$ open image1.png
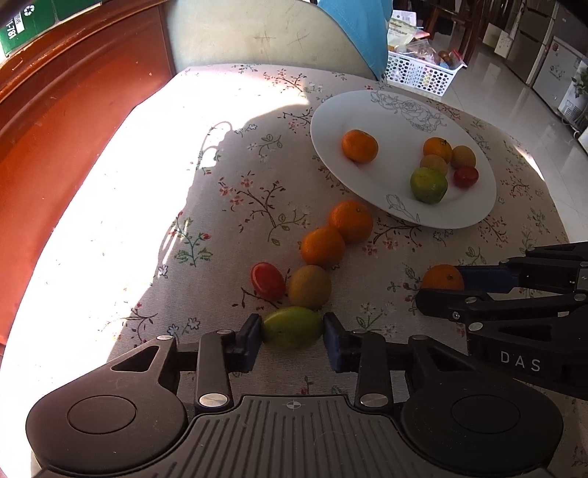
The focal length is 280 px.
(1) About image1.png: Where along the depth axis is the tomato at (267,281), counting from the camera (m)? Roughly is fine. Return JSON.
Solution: {"answer_m": 0.17}
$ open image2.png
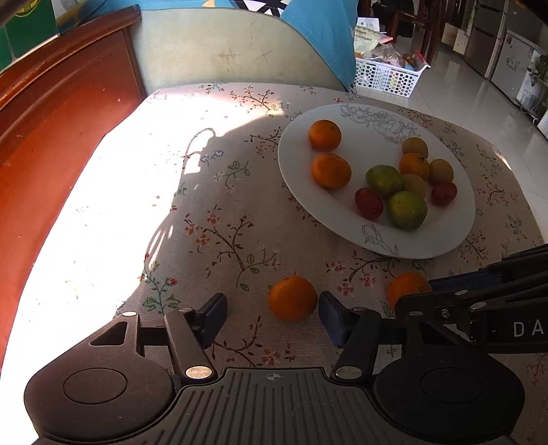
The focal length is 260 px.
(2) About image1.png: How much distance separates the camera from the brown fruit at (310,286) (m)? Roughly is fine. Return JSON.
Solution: {"answer_m": 0.16}
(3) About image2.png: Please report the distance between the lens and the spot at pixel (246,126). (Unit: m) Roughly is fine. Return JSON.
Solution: {"answer_m": 0.26}
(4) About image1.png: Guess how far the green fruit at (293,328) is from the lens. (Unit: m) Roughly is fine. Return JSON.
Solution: {"answer_m": 0.13}
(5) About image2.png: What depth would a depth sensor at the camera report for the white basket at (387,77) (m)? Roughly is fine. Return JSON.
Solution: {"answer_m": 0.93}
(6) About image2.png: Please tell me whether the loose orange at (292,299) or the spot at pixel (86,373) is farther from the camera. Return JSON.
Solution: {"answer": "loose orange at (292,299)"}
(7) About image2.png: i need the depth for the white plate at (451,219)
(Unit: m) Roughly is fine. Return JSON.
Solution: {"answer_m": 0.19}
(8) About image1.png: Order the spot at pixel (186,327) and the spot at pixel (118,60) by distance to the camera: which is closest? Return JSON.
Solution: {"answer": "spot at pixel (186,327)"}
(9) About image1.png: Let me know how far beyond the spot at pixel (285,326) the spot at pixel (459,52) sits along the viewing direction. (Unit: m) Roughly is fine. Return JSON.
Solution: {"answer_m": 1.24}
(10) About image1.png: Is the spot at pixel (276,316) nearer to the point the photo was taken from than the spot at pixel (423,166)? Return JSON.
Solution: {"answer": true}
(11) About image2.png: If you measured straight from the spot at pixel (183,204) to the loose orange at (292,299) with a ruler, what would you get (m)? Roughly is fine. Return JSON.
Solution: {"answer_m": 0.13}
